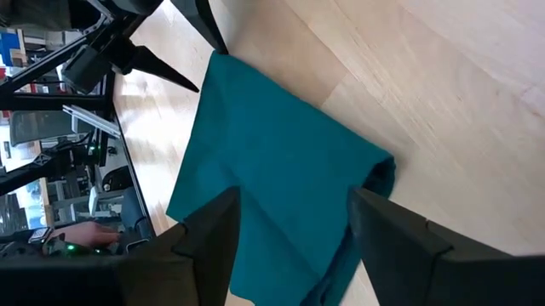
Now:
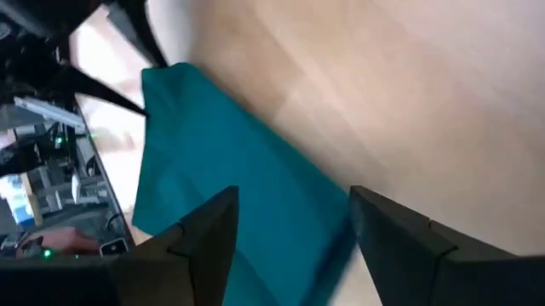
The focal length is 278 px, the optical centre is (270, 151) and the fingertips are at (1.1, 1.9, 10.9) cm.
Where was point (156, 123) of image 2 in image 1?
[205, 115]
